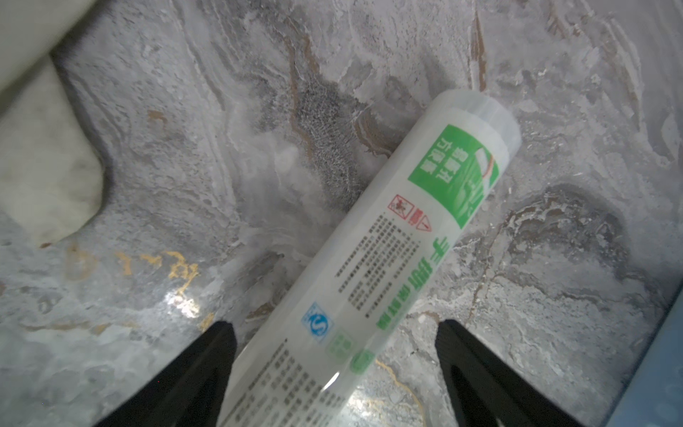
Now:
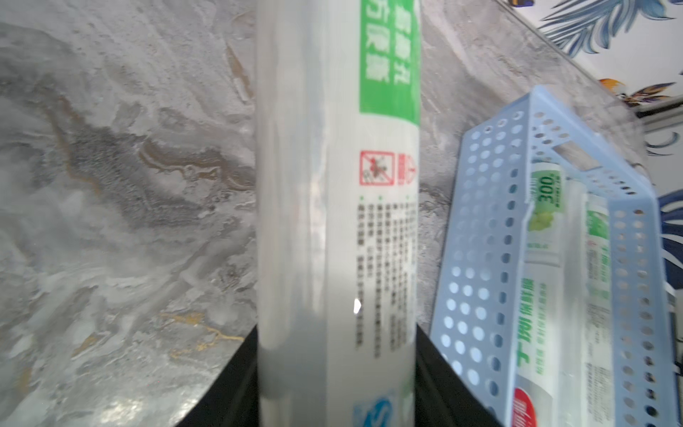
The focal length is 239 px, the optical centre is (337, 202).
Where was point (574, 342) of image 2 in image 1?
out of view
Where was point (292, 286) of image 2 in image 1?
moved
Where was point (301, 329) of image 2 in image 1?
moved
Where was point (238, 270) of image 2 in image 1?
hidden
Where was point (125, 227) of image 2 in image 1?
[322, 202]
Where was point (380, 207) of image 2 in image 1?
moved
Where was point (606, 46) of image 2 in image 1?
out of view
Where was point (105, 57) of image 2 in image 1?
[354, 0]
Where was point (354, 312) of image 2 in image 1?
moved
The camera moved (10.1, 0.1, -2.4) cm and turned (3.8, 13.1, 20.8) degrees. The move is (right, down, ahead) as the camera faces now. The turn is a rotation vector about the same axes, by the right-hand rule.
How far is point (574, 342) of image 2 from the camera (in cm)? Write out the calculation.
In image 1: out of view, so can't triangulate
Estimated depth ≈ 24.5 cm
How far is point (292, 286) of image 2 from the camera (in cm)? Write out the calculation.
In image 1: it moved, so can't triangulate
Estimated depth ≈ 6.3 cm
